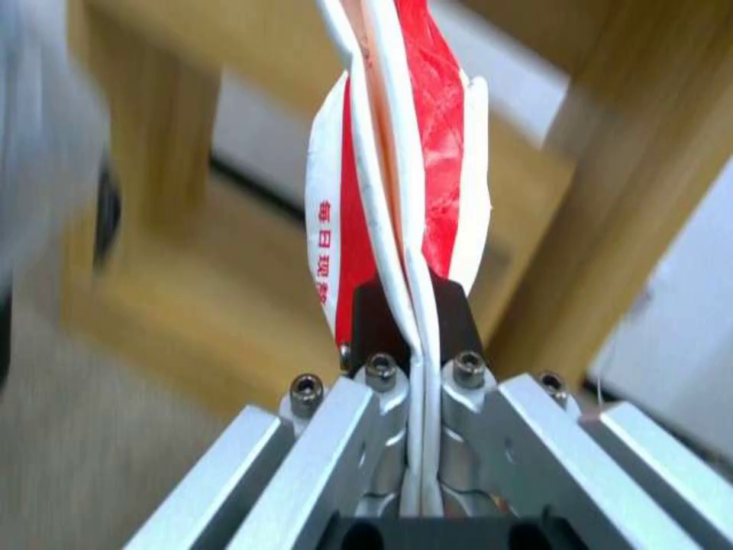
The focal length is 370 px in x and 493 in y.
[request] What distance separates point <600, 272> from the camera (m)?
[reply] 0.423 meters.
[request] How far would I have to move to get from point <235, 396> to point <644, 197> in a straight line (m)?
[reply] 0.602 meters.
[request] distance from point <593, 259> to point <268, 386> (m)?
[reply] 0.482 meters.
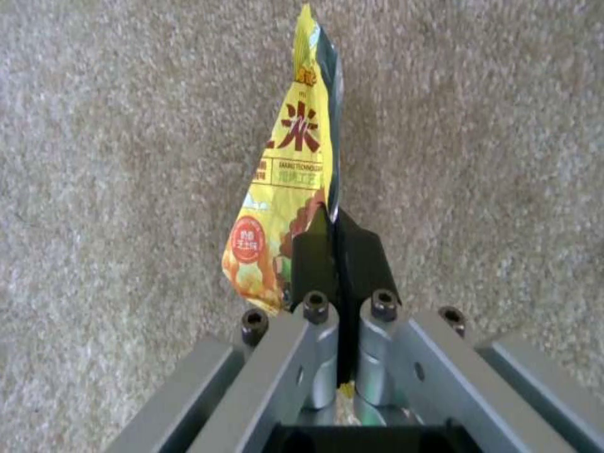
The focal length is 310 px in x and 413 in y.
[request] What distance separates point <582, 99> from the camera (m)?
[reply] 0.162 meters.
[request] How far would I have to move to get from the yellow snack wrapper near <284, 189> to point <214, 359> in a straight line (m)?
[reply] 0.075 meters.
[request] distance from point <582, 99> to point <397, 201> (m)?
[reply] 0.103 meters.
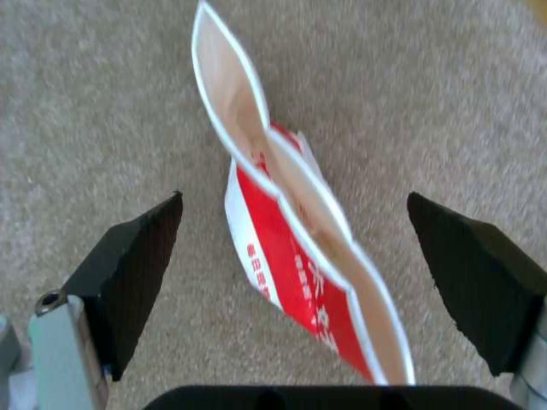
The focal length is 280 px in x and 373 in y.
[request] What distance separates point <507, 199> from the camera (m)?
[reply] 0.237 meters.
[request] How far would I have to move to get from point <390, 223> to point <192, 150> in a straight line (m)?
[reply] 0.165 meters.
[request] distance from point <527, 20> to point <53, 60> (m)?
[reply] 0.421 meters.
